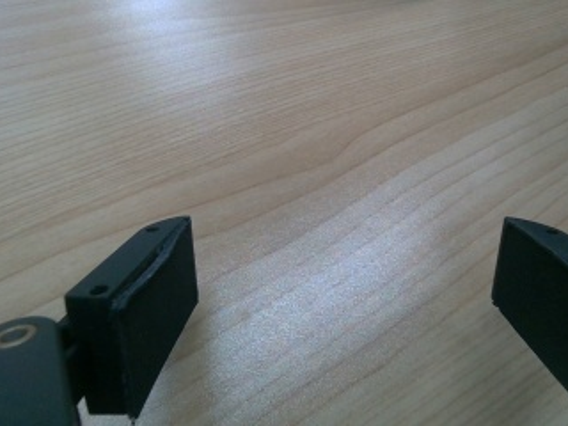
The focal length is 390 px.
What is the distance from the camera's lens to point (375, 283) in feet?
0.384

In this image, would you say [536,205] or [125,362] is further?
[536,205]

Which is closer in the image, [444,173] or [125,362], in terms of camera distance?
[125,362]

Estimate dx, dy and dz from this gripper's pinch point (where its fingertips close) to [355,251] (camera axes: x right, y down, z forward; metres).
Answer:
(0.005, 0.005, 0.011)

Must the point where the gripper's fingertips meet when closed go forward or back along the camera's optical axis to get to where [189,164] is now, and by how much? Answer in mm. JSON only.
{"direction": "forward", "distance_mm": 29}

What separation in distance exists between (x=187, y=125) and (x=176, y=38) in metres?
0.057

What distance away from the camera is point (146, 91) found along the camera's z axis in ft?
0.532

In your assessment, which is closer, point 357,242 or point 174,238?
point 174,238

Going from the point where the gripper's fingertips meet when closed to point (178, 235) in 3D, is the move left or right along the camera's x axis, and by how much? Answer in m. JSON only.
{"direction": "left", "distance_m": 0.041}

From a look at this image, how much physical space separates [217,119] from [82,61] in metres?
0.069

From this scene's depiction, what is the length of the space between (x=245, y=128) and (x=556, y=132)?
0.130 metres

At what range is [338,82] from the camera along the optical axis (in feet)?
0.551

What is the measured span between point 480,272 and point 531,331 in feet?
0.133

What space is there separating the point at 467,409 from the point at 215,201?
0.318 ft

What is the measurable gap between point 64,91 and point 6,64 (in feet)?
0.105

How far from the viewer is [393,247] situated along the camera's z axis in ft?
0.405

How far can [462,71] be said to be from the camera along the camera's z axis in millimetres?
174

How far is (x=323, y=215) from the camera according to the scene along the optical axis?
0.130 m

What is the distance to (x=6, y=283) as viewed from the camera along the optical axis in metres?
0.117

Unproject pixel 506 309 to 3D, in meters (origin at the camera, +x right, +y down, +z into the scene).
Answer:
(0.059, 0.025, 0.097)

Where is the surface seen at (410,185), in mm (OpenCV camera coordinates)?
(46, -10, 137)

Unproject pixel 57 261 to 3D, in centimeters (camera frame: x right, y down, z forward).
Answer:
(-6.8, 1.5, 12.0)

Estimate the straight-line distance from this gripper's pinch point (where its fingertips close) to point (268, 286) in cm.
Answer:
2.7

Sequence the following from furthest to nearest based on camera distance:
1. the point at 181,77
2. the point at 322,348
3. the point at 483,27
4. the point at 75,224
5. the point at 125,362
the point at 483,27
the point at 181,77
the point at 75,224
the point at 322,348
the point at 125,362

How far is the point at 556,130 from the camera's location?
0.154 m

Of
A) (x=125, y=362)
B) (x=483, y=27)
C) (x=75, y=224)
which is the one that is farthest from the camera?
(x=483, y=27)

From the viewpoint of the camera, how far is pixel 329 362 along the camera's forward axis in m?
0.104
